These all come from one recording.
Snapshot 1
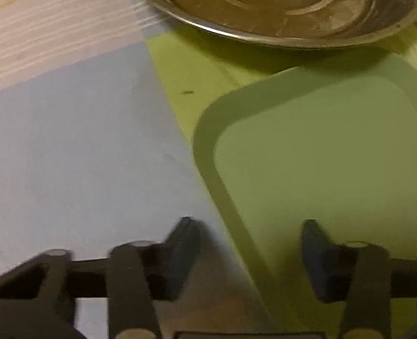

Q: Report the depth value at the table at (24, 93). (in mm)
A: 203
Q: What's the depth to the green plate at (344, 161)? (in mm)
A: 187
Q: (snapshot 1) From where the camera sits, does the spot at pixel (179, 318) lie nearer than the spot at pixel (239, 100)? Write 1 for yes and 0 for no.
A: 1
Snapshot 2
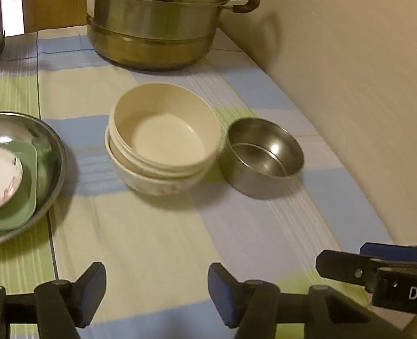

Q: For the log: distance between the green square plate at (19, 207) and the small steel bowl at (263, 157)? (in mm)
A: 336
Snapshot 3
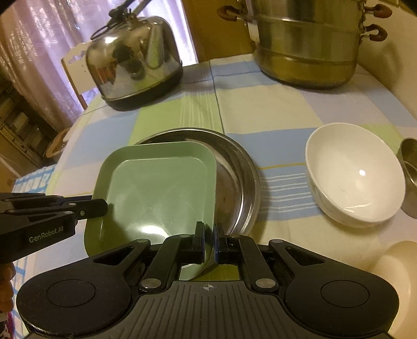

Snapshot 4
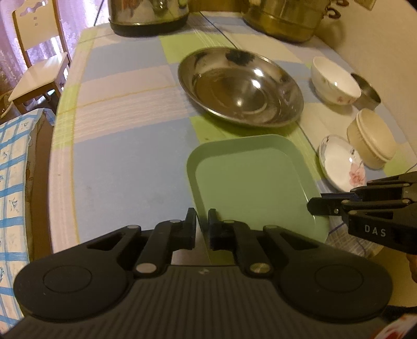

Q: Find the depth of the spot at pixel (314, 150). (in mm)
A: 274
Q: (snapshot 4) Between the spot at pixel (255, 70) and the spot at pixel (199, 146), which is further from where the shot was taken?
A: spot at pixel (255, 70)
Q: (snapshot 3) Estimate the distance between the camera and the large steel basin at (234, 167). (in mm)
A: 233
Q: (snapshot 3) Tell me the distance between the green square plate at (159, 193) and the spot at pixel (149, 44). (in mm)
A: 285
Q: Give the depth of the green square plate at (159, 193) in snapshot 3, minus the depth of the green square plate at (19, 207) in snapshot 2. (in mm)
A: -104
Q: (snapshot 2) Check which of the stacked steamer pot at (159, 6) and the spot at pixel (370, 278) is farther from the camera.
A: stacked steamer pot at (159, 6)
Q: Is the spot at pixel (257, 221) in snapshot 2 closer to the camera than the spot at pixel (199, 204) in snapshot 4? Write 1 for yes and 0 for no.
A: 0
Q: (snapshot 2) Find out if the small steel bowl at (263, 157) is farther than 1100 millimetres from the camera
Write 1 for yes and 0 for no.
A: 0
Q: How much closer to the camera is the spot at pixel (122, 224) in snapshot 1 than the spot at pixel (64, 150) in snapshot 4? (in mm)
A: 48
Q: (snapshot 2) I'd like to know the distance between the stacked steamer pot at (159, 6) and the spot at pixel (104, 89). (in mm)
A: 165
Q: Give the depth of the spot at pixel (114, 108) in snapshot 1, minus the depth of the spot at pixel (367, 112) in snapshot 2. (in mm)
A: -247
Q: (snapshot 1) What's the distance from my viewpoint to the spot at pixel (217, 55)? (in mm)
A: 210
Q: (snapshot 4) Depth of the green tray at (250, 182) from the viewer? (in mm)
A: 193
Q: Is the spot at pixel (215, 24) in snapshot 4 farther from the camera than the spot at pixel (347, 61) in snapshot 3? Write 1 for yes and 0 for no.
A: 1
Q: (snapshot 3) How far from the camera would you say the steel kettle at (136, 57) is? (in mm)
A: 318
